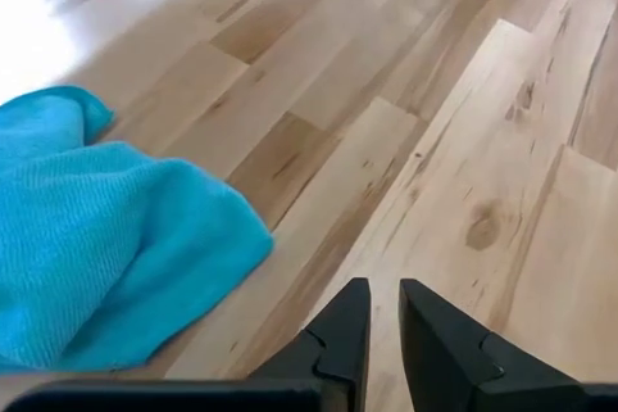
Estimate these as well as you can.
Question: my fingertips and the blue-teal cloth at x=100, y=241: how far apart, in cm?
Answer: 14.0

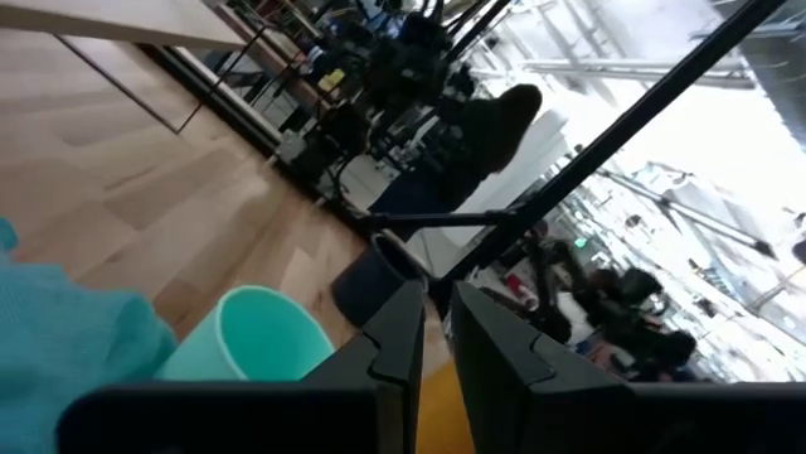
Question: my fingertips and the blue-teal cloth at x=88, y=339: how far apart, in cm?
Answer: 18.5

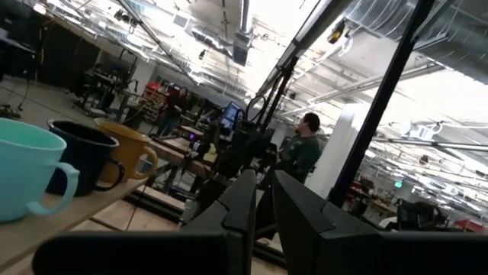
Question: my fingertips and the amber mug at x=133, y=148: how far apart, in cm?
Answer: 43.6

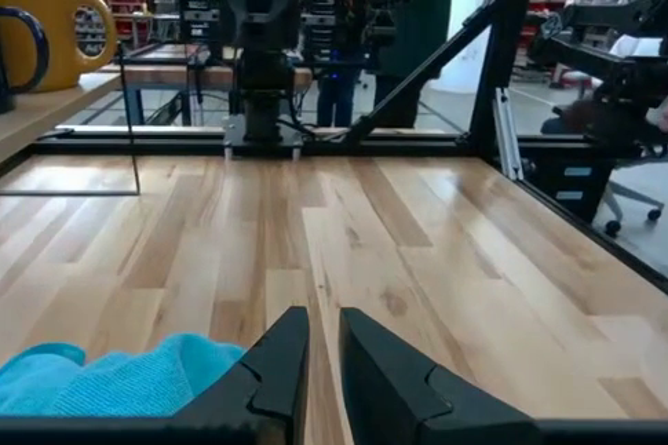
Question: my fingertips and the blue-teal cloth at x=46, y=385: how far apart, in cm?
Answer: 18.9

